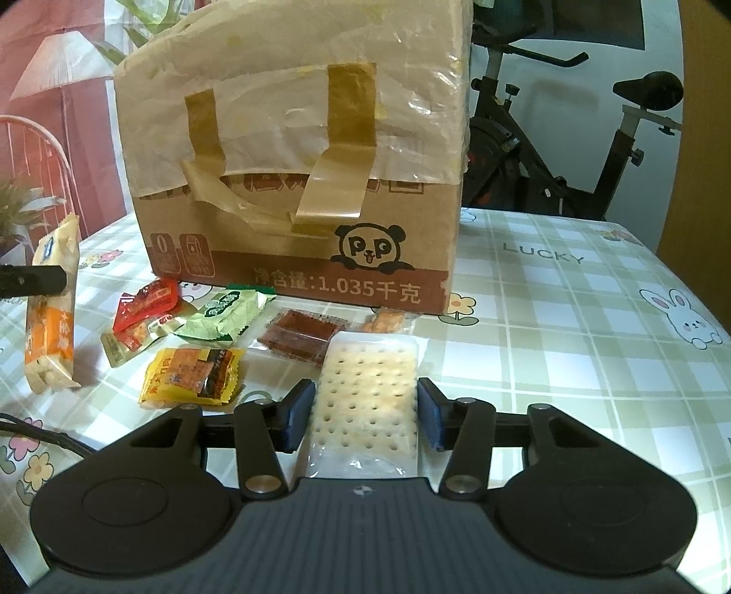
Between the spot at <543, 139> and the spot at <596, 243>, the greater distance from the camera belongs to the spot at <543, 139>.
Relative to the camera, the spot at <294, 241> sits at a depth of 22.8 cm.
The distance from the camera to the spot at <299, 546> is 4.1 cm.
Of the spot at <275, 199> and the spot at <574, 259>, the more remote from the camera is the spot at <574, 259>.
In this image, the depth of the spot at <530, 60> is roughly 102.8 cm.
